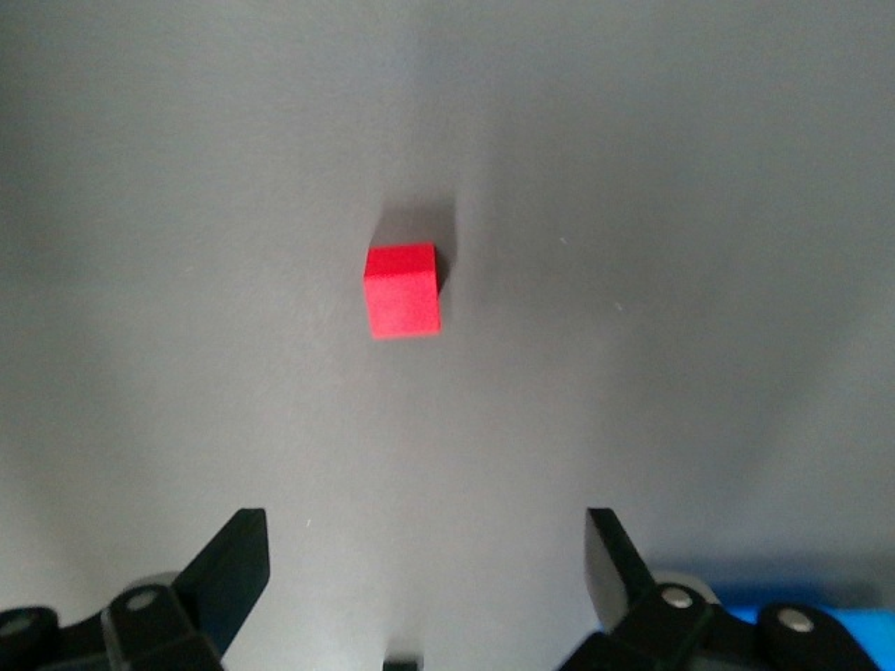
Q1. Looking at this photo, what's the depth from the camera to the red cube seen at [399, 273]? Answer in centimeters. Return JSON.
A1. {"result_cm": 26.3}

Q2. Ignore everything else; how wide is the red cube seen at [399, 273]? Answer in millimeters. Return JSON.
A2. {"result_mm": 35}

